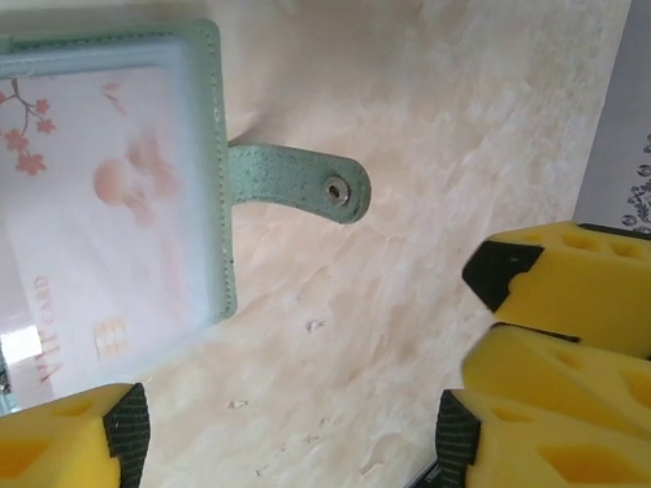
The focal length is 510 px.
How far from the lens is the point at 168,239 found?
158mm

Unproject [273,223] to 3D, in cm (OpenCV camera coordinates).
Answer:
(-2.1, -0.8, 20.2)

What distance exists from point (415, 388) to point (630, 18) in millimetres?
454

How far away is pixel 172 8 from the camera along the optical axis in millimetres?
139

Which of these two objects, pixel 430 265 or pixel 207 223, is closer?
pixel 207 223

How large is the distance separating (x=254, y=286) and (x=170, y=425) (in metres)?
0.062

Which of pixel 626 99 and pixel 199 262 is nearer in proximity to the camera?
pixel 199 262

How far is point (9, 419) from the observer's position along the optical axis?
0.239ft

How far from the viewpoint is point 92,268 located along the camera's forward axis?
0.458 ft

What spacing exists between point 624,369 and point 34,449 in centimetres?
9.9

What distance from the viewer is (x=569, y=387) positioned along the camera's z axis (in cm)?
9.3

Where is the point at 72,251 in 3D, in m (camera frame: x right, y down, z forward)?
(-0.068, 0.002, 0.133)

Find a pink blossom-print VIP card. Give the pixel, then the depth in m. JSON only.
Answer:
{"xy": [78, 222], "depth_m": 0.132}

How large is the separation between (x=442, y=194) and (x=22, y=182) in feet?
0.791

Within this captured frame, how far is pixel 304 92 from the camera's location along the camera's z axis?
192 mm

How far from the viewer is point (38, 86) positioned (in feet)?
0.379

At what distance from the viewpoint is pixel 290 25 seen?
17.5 centimetres

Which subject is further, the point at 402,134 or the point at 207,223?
the point at 402,134
